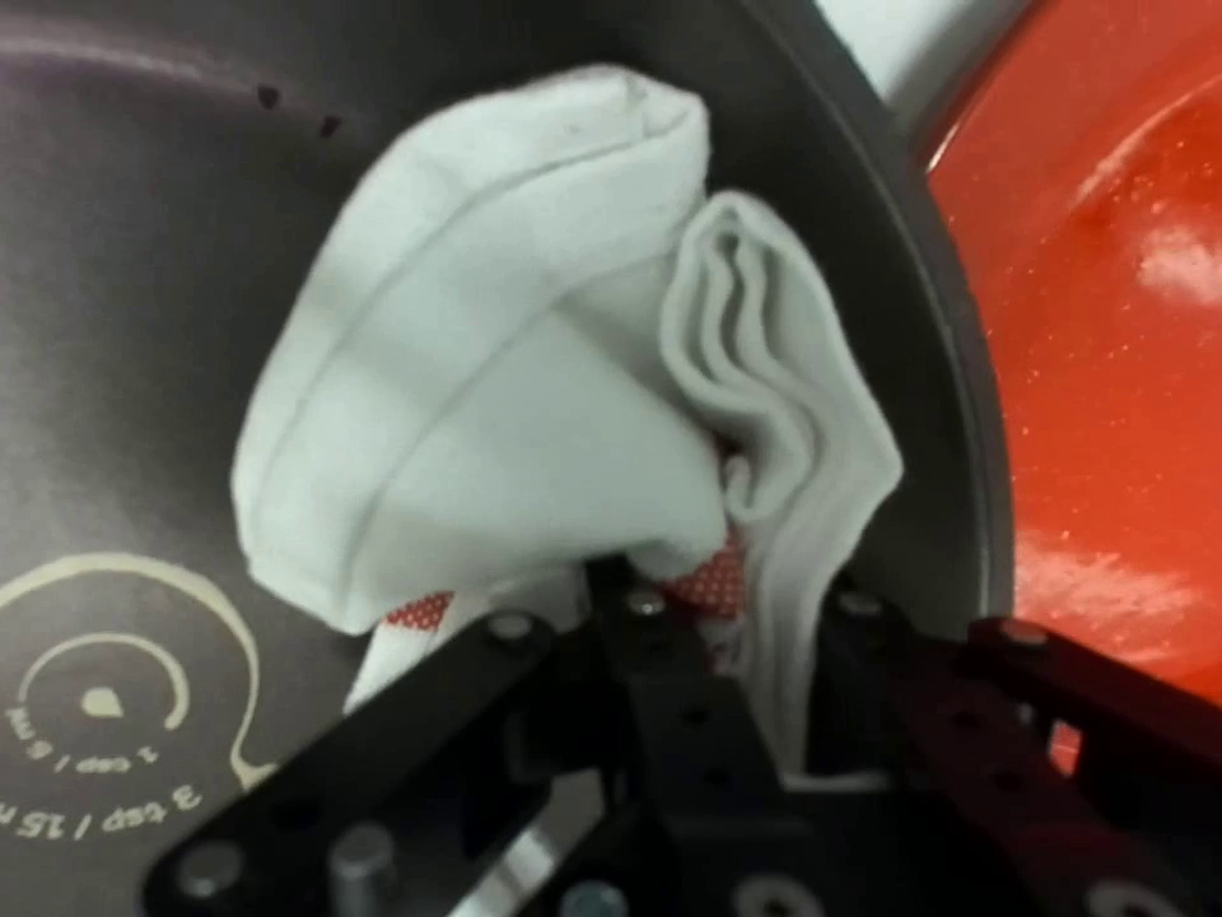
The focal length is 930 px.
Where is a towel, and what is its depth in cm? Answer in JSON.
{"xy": [561, 390], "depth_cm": 13.8}
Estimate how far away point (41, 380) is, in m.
0.149
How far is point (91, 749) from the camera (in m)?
0.175
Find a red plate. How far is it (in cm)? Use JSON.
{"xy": [1133, 161], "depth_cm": 19.1}
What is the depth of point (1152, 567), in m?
0.239
